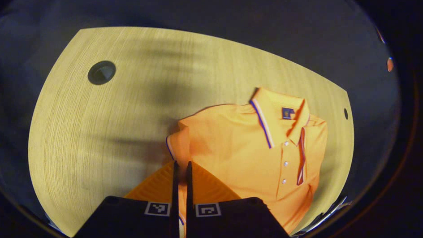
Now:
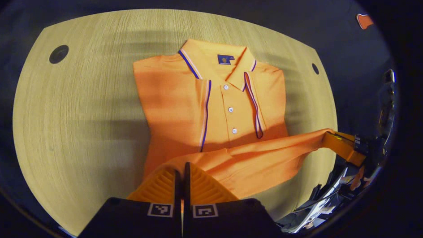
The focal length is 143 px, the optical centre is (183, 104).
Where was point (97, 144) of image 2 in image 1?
hidden
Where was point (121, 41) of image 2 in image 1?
[188, 76]
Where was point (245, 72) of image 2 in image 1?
[302, 128]
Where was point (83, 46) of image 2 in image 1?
[136, 69]
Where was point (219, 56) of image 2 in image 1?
[283, 109]
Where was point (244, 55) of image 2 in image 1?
[303, 109]
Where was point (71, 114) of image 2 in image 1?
[120, 159]
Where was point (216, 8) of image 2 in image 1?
[279, 49]
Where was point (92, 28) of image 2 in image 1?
[147, 47]
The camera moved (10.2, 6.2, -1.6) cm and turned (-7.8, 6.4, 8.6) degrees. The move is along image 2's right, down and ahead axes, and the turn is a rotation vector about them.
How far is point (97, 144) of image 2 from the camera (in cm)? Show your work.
In image 1: hidden, so can't triangulate
Depth by eye ≈ 20.2 cm
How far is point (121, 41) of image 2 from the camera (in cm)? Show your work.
In image 1: (188, 76)
Lens distortion: too large to triangulate
Depth by eye ≈ 25.8 cm
